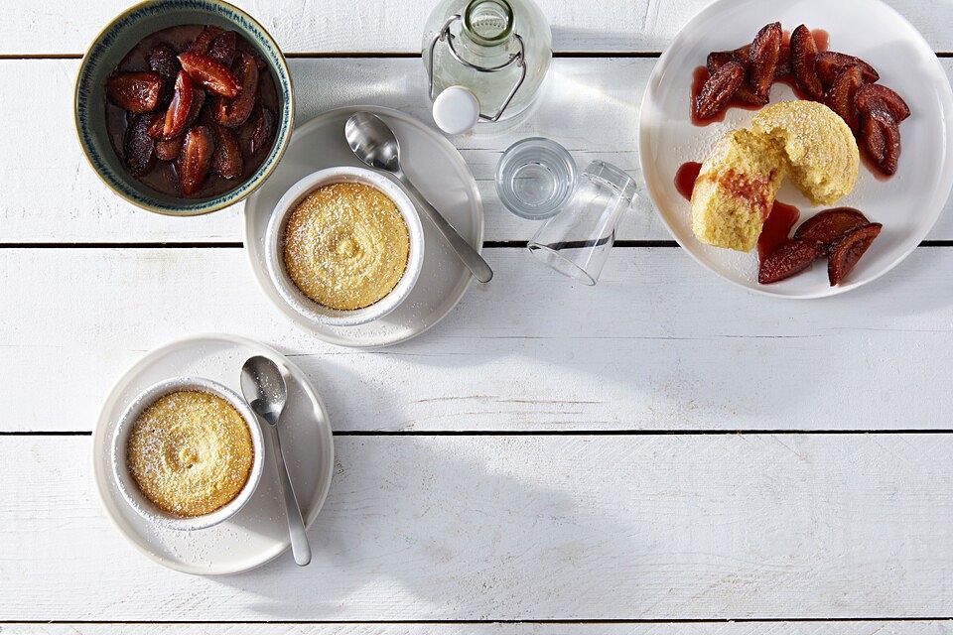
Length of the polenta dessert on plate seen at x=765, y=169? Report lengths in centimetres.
11.9 centimetres
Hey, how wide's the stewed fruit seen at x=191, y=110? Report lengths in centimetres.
11.2 centimetres
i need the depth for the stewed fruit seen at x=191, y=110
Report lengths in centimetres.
70.6 centimetres
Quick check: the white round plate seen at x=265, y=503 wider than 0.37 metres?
no
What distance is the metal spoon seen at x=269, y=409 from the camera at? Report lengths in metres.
0.755 metres
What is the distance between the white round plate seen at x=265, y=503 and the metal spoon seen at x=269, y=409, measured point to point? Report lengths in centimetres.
6.6 centimetres
